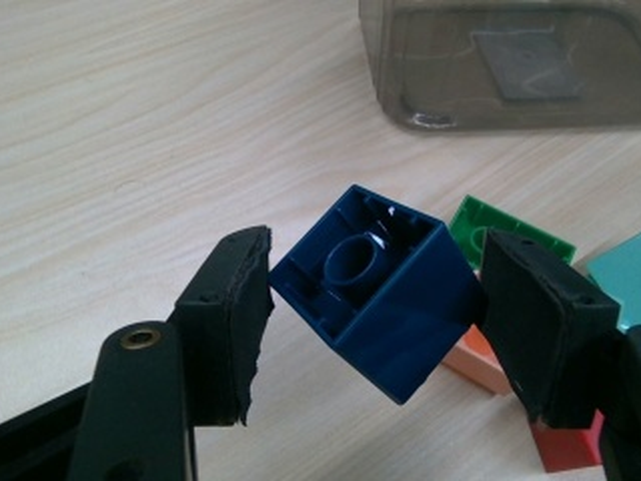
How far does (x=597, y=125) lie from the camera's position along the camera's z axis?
0.756ft

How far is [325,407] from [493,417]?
6.3cm

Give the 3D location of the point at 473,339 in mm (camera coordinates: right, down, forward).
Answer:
(54, 35, 150)

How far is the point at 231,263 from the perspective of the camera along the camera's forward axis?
0.087m

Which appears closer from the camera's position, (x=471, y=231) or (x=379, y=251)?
(x=379, y=251)

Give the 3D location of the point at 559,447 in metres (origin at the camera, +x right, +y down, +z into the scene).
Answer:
(0.080, 0.069, 0.141)

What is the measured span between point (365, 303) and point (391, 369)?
0.015 m

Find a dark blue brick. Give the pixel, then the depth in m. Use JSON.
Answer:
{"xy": [379, 291], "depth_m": 0.084}

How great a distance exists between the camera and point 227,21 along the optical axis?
0.286 meters

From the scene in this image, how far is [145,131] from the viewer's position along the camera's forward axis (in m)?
0.234

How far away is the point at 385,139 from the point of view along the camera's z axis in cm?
23.2

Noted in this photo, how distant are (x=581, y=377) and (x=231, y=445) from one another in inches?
4.82

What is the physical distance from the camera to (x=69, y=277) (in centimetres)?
18.9

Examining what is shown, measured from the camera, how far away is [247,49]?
271 mm

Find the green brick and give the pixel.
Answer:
(505, 227)

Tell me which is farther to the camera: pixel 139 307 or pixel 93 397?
pixel 139 307

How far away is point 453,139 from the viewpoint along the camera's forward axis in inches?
9.15
